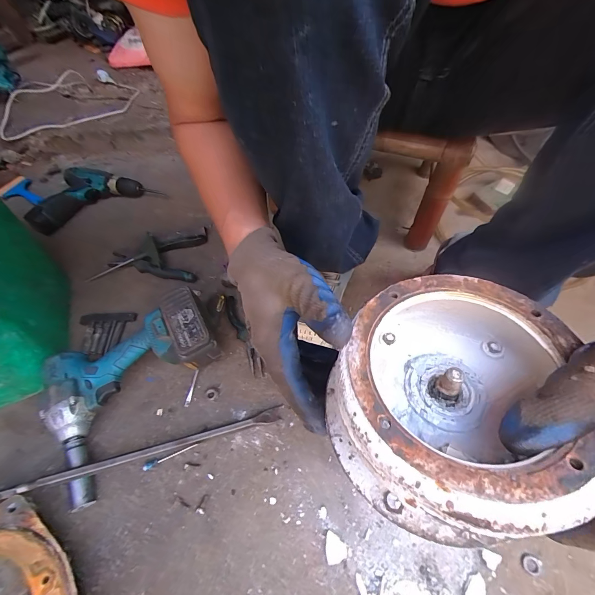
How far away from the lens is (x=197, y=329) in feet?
1.39

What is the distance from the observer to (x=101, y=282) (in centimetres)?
61.8

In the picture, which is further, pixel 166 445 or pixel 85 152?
pixel 85 152

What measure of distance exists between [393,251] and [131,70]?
1.10 metres

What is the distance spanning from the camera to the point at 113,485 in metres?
0.40

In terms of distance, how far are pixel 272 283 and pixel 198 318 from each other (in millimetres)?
231

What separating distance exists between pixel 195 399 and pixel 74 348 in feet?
0.77

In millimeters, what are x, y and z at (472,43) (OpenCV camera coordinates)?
(175, -254, 304)

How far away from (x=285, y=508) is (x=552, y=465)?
325mm

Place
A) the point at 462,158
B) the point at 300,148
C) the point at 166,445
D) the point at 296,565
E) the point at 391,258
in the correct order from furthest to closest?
the point at 391,258 → the point at 462,158 → the point at 166,445 → the point at 296,565 → the point at 300,148

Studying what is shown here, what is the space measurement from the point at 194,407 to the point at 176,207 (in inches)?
18.84

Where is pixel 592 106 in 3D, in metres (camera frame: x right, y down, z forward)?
(0.200, -0.129, 0.206)

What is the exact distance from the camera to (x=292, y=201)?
261mm

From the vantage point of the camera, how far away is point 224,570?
348 millimetres

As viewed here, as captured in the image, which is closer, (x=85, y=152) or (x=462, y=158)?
(x=462, y=158)

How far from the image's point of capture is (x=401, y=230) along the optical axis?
2.107ft

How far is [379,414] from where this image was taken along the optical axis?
0.17 metres

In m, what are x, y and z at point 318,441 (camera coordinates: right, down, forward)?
(0.029, 0.198, 0.419)

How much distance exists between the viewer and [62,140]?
0.81m

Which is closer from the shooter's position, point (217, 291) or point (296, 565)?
point (296, 565)

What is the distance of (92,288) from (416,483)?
2.194 ft

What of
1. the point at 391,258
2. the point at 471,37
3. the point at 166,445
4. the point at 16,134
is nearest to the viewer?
the point at 471,37

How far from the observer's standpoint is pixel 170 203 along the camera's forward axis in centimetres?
73.1
